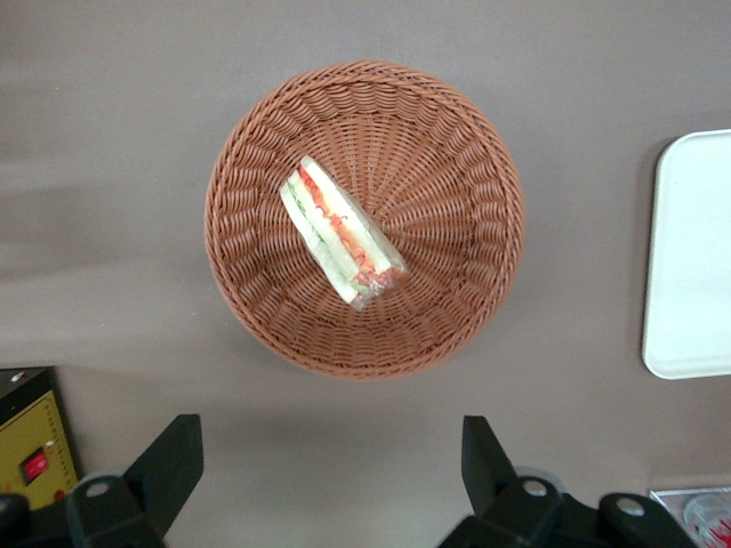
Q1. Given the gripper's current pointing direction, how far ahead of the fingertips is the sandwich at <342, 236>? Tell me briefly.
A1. 209 mm in the pointing direction.

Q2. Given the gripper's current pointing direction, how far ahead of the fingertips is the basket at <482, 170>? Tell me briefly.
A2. 265 mm in the pointing direction.

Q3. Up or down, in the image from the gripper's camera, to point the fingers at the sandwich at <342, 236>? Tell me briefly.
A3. Go up to aim at the sandwich at <342, 236>.

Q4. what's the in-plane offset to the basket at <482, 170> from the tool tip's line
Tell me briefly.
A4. Move 119 mm right and 111 mm up to align with the basket at <482, 170>.

